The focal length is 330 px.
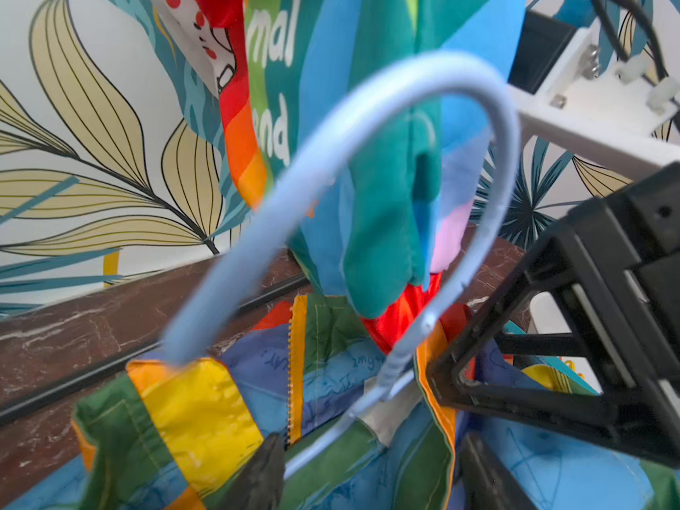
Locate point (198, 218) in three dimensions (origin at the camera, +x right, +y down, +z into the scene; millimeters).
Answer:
(-238, -58, 591)

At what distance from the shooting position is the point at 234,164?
10.97 inches

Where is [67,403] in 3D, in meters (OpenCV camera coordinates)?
(-0.279, 0.144, 0.368)

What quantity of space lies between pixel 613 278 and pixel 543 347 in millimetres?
99

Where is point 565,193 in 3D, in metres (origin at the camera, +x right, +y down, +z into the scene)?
(0.417, -0.106, 0.573)

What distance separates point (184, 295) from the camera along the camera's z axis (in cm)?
50.3

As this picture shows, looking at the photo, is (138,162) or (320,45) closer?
(320,45)

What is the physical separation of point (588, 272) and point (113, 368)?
46.6cm

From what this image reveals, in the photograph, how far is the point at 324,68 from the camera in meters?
0.142

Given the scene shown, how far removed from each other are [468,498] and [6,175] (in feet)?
1.941

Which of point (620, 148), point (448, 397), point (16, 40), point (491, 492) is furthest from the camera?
point (16, 40)

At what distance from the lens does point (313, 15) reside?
0.141 metres

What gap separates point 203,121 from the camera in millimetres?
535

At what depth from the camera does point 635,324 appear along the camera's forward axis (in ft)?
0.256

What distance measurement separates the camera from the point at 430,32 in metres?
0.086

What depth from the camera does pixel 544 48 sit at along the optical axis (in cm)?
11.7

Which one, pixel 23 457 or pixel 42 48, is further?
pixel 42 48

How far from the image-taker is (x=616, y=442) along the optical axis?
8.6 centimetres

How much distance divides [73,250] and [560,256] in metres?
0.615

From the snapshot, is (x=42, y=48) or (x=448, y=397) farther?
(x=42, y=48)

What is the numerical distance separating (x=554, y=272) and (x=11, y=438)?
47.1cm

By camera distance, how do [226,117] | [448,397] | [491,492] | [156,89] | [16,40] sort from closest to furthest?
1. [491,492]
2. [448,397]
3. [226,117]
4. [16,40]
5. [156,89]

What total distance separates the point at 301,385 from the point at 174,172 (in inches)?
17.86
